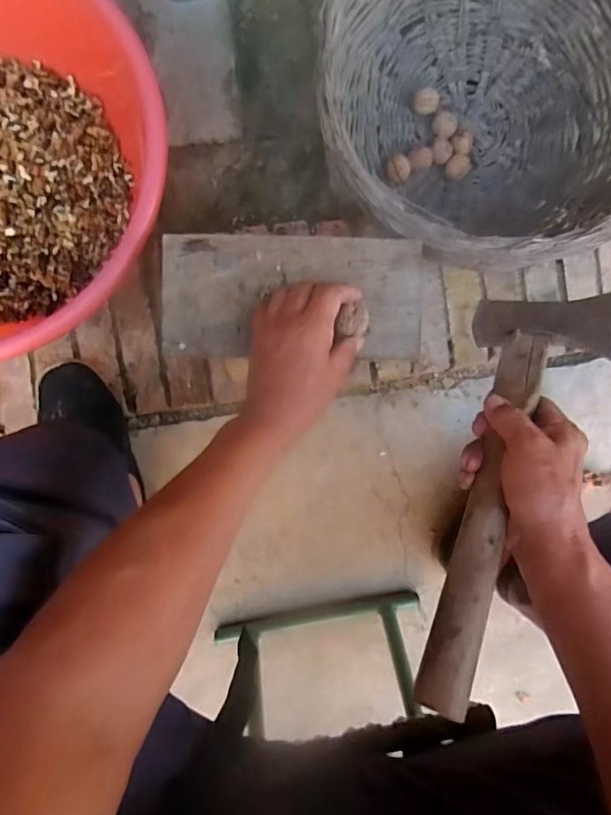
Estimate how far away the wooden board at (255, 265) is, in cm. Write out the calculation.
Opposite edges: (159, 293), (423, 299)
Physical size ≈ 26.1 cm
Size in pixels = √((423 − 159)² + (299 − 293)²) = 264 px
Focal length ≈ 500 px
Distance from the camera = focal length × physical size ÷ size in pixels = 500 × 26.1 ÷ 264 = 49.4 cm
